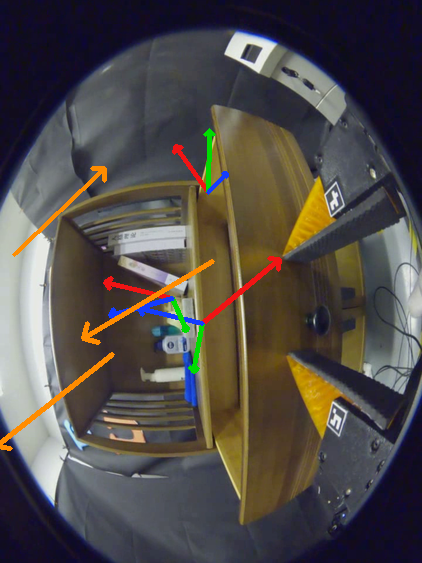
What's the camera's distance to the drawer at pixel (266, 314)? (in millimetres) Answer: around 128 mm
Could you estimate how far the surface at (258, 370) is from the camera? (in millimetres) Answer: around 120 mm
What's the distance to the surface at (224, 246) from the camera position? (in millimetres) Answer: around 434 mm
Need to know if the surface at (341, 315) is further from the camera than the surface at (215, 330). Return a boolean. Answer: false
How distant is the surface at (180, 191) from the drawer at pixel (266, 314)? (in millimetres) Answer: around 326 mm
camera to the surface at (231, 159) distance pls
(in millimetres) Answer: around 149 mm
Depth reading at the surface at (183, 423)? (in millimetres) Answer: around 372 mm
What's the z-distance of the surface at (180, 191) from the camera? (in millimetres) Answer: around 350 mm
